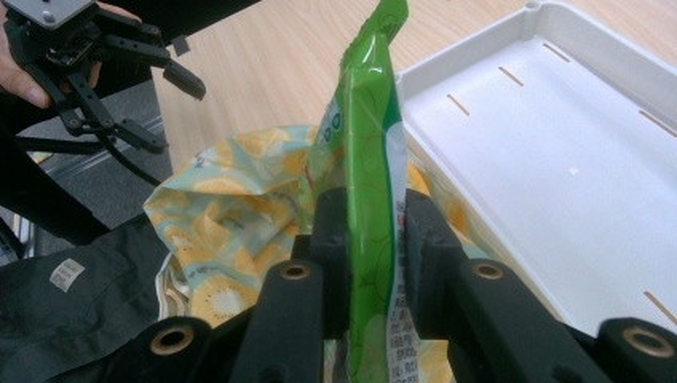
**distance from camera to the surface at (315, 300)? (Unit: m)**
0.061

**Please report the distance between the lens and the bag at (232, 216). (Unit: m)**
0.291

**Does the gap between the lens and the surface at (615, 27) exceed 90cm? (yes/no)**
No

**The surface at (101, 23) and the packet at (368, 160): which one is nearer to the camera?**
packet at (368, 160)

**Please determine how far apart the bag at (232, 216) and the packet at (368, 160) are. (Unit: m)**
0.232

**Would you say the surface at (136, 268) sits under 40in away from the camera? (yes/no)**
Yes

